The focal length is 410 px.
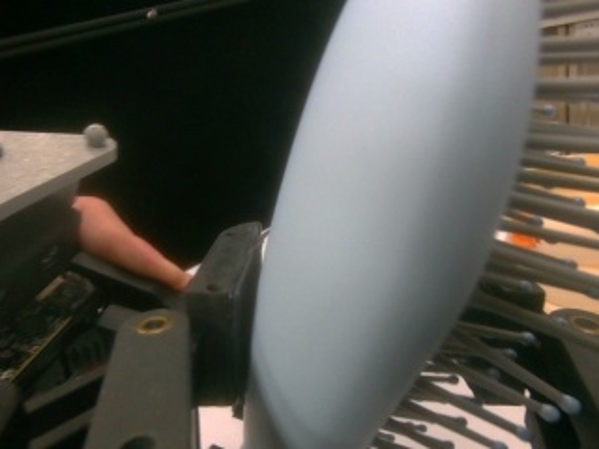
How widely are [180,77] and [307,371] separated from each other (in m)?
1.224

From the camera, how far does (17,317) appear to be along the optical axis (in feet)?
0.423

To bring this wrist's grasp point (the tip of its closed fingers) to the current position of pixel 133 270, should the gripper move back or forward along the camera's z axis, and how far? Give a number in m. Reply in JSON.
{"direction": "forward", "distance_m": 0.037}

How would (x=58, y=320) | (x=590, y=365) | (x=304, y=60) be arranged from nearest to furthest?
1. (x=590, y=365)
2. (x=58, y=320)
3. (x=304, y=60)

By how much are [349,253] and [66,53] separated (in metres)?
1.168

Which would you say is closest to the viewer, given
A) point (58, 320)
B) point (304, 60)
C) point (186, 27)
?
point (58, 320)

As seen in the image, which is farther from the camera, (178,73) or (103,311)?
(178,73)

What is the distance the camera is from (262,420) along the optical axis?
66mm

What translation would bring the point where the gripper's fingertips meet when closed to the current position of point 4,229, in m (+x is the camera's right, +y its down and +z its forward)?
(-0.100, -0.005, 0.010)

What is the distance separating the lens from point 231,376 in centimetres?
7.2

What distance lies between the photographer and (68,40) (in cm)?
98.5

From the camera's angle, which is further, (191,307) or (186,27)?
(186,27)

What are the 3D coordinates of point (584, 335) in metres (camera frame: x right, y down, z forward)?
(0.046, 0.018, 0.064)

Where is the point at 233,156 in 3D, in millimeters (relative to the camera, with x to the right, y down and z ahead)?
(-207, -213, 1278)

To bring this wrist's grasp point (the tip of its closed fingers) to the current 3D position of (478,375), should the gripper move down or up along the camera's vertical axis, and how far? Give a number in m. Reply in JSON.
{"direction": "down", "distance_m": 0.020}

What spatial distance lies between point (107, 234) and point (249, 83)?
1.202 metres

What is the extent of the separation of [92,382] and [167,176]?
1176 millimetres

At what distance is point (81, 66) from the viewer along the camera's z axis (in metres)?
1.010

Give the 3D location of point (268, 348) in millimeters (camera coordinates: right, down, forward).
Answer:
(-5, 19, 63)

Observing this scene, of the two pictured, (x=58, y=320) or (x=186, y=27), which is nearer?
(x=58, y=320)

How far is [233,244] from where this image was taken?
0.091 m

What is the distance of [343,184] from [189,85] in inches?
48.30

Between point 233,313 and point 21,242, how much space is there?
0.094 meters

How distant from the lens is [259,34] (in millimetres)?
1252

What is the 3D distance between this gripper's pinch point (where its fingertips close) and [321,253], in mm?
59

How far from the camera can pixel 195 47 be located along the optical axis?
1.162 m

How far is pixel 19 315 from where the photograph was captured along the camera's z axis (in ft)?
0.424
